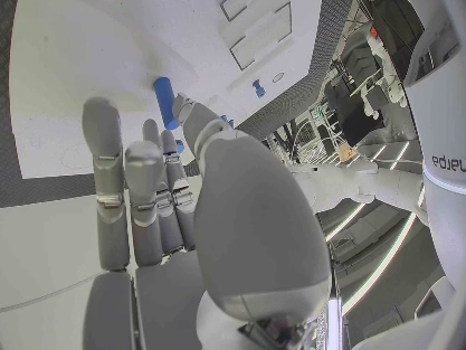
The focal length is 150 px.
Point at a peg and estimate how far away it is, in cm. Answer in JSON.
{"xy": [164, 103], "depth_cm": 12.7}
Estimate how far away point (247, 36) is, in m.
0.129
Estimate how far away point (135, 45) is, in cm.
9.7
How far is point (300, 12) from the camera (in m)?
0.127
